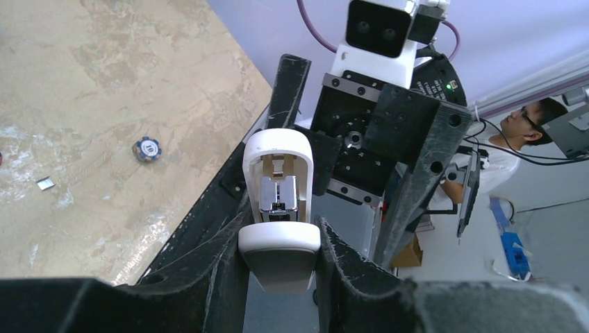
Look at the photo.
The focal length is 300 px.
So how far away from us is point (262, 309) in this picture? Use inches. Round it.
About 22 in.
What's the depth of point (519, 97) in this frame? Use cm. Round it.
About 67 cm.
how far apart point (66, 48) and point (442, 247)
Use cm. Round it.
About 313 cm.
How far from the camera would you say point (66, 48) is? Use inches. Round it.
About 17 in.
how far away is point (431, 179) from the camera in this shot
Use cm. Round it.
About 18 cm.
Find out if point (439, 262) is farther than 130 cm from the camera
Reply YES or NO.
YES.
